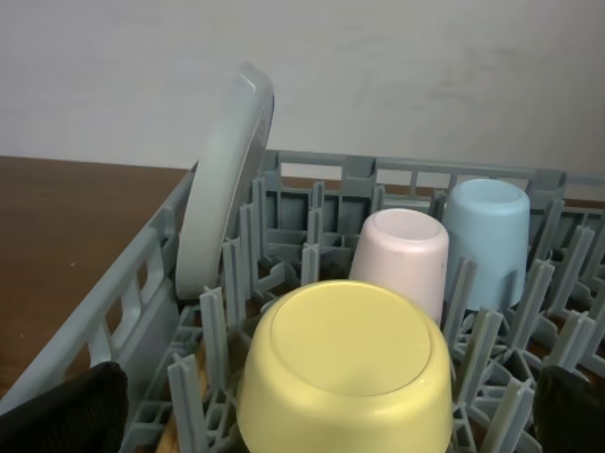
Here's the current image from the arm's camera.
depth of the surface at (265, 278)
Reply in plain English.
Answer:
That's 38 centimeters.
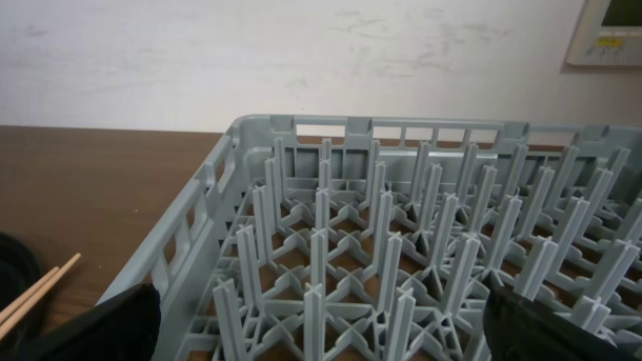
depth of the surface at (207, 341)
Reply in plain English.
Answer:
That's 25 centimeters.
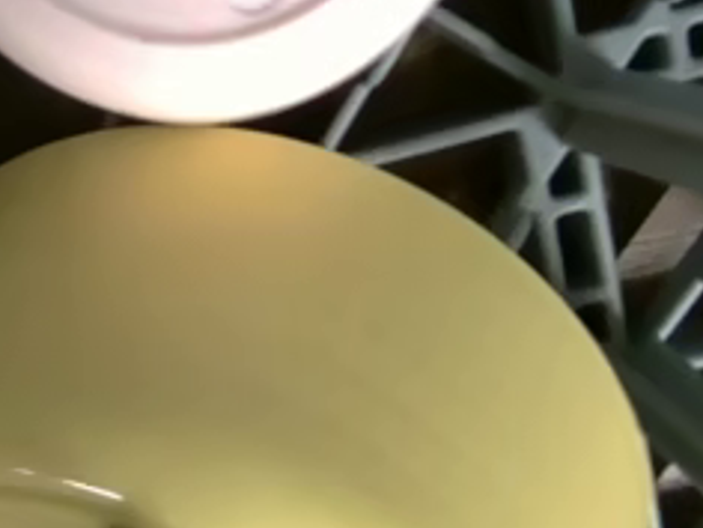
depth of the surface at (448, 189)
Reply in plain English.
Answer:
That's 20 centimeters.
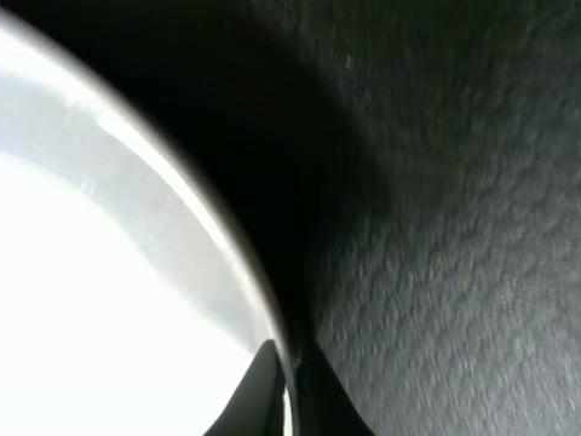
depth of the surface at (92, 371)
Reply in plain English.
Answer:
That's 12 centimeters.
